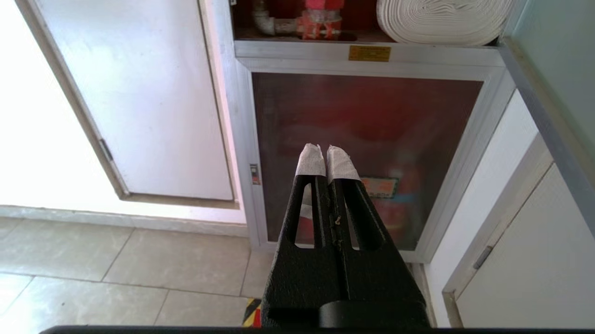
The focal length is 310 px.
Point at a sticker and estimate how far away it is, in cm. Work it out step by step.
Location: (362, 52)
Edges: (349, 52), (389, 54)
Apparent size = √((389 − 349)² + (54 − 52)²) = 40 px
True size ≈ 9.2 cm
Distance from the camera = focal length × true size / apparent size = 310 × 9.2 / 40 = 71.3 cm
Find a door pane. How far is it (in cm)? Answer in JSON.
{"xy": [393, 118], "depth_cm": 79.8}
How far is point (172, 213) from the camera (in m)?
1.441
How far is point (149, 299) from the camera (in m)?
1.233
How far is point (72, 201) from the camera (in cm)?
145.3
